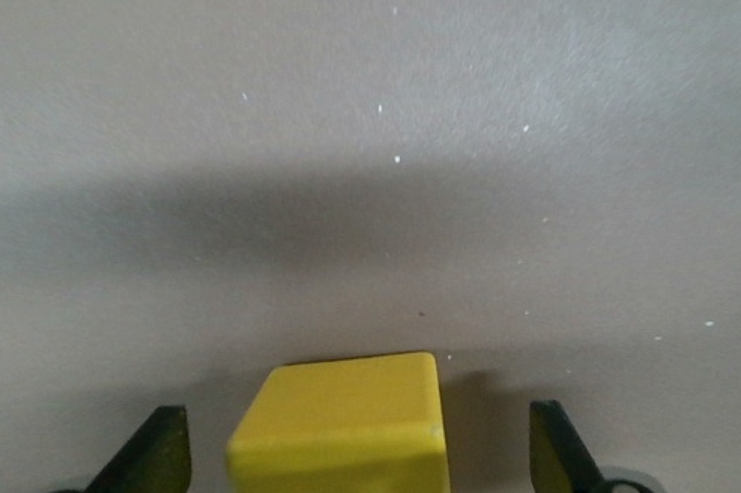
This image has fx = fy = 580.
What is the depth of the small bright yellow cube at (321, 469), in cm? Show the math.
Physical span ≈ 5.1 cm
Endpoints: (228, 479), (446, 458)
Span in pixels = sqrt((446 - 228)^2 + (479 - 458)^2) = 219 px
Depth = focal length * physical span / span in pixels = 580 * 5.1 / 219 = 13.5 cm
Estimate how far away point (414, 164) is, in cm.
17.6
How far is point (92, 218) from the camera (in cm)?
18.0
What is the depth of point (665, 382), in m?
0.181
